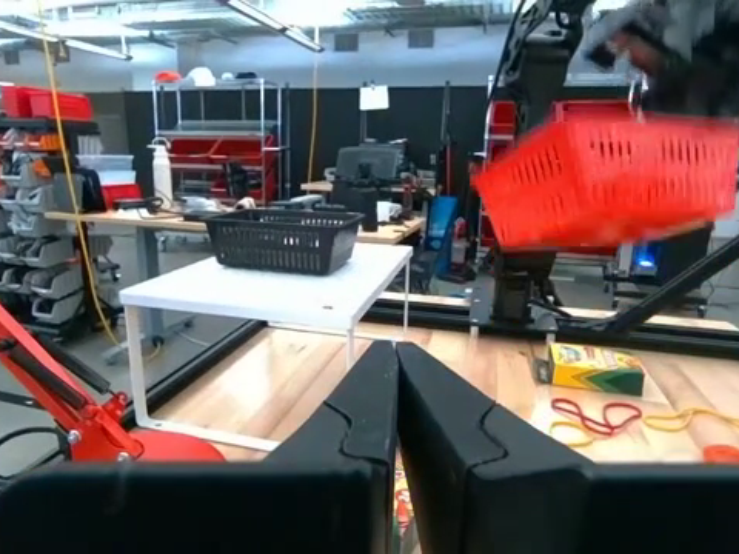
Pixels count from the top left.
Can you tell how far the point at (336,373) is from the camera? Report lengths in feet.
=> 2 ft
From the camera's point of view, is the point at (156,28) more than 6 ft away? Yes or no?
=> yes
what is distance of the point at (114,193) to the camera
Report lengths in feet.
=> 8 ft
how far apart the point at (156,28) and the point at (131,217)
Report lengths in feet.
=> 10 ft
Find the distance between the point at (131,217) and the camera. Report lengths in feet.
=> 7 ft
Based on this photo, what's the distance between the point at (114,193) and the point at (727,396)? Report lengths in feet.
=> 8 ft
